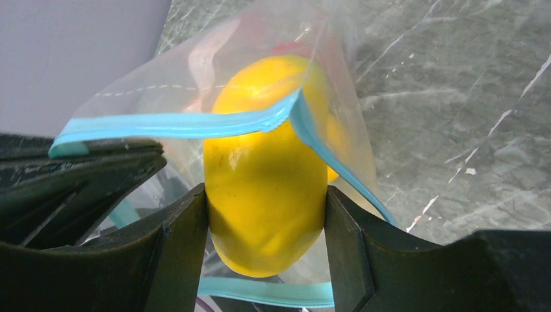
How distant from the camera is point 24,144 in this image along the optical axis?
11.3 cm

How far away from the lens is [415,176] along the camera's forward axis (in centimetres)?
29.1

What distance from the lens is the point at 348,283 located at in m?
0.089

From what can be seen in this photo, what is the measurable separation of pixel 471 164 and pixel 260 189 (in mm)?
241

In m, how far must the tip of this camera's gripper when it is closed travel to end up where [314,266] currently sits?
0.250

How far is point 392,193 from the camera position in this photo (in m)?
0.305

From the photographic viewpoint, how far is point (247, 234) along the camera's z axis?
0.121 m

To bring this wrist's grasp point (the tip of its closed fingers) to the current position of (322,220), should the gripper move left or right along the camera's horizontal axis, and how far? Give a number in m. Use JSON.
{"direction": "right", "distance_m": 0.026}

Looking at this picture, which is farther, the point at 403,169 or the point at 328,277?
the point at 328,277

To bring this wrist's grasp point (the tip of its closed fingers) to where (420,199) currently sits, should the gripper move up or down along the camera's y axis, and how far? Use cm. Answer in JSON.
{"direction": "down", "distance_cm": 2.7}

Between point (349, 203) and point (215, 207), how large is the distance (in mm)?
58

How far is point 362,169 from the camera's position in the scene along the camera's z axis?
31.5 cm

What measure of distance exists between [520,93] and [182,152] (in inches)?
17.80

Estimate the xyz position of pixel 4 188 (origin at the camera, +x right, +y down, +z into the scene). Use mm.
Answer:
(-101, 12, 102)

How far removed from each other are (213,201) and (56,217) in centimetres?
7.3

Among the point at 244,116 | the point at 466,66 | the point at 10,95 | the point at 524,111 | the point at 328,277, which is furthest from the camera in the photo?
the point at 10,95

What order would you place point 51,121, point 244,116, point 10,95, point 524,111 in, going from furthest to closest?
1. point 51,121
2. point 10,95
3. point 524,111
4. point 244,116

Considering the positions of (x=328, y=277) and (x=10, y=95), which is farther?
(x=10, y=95)

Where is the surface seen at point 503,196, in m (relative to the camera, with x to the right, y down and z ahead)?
(0.203, 0.038, 0.253)

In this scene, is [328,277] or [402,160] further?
[328,277]

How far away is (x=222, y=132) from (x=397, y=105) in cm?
24.4

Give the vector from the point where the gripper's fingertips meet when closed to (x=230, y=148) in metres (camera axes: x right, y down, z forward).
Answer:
(-0.015, -0.021, -0.034)

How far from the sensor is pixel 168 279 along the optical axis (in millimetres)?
84

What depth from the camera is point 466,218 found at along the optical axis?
26.9 centimetres

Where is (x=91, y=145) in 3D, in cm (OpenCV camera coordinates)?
(-8.5, -0.4, 12.6)

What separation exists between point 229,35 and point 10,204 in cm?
36.3

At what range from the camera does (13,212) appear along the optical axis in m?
0.112
